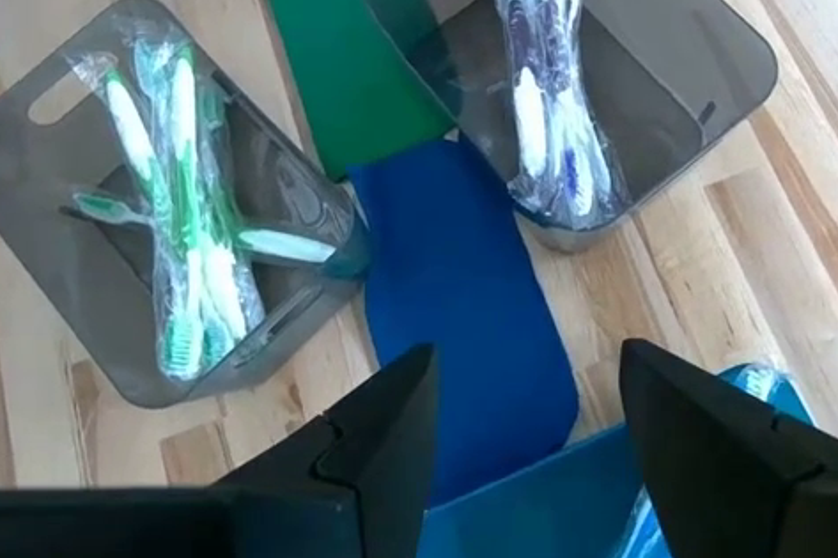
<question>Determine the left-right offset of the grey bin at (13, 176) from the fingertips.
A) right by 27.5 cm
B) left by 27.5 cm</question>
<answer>B</answer>
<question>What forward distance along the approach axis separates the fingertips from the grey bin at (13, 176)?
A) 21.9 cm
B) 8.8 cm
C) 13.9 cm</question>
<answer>A</answer>
